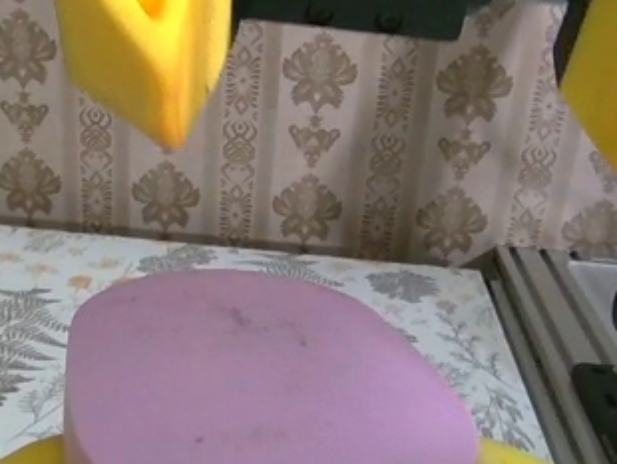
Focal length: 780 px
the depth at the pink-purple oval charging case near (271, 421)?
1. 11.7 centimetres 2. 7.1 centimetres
2
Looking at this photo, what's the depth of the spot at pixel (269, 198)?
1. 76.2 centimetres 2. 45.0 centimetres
1
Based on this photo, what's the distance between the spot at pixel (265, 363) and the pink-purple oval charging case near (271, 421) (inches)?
0.4 inches
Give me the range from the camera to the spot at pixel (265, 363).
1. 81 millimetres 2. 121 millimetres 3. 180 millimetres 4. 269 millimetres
1
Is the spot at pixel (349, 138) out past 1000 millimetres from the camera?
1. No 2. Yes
1
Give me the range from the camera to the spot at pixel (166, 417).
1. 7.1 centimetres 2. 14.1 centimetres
1
